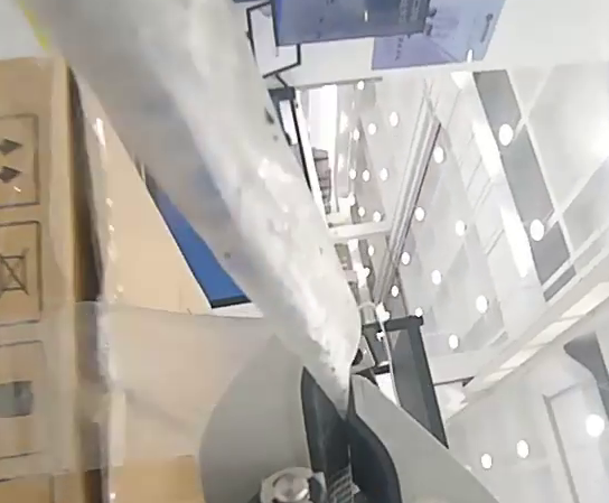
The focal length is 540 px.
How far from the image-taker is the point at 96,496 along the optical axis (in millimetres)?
149

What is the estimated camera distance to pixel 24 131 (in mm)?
193

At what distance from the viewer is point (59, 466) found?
0.482 feet

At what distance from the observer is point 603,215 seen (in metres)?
4.96

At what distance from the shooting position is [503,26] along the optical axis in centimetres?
370.3

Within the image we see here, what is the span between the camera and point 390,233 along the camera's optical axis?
673.3 centimetres

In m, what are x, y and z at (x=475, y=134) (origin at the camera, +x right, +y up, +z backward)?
(1.818, 1.240, -5.906)

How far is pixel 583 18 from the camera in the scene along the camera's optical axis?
12.245 ft

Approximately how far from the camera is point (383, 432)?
108 millimetres

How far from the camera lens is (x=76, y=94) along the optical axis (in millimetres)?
207
